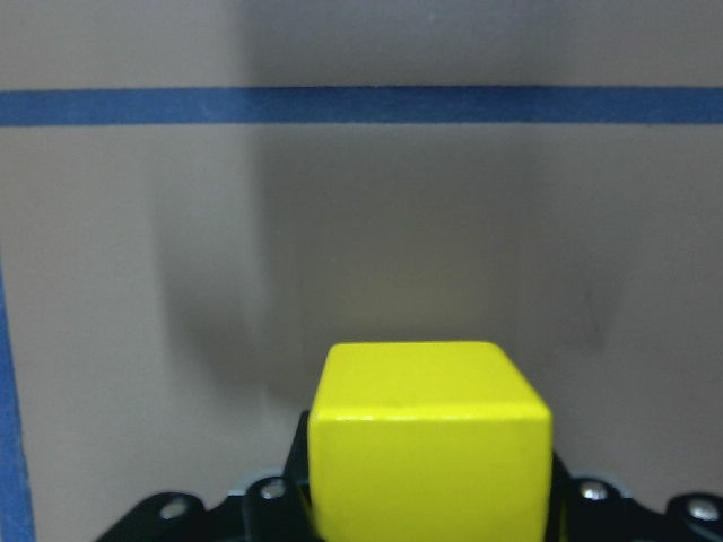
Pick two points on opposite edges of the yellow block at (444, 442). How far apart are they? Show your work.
Real span ~ 5.1 cm
Opposite edges: (308, 442), (550, 442)
Apparent span = 550 - 308 = 242 px
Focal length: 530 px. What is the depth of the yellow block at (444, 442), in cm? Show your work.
Distance from the camera = focal length * real span / apparent span = 530 * 5.1 / 242 = 11.2 cm
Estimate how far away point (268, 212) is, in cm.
15.5
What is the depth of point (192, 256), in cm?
15.8
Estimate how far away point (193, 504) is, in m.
0.103
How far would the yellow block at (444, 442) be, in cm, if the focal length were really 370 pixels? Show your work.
Distance from the camera = focal length * real span / apparent span = 370 * 5.1 / 242 = 7.8 cm
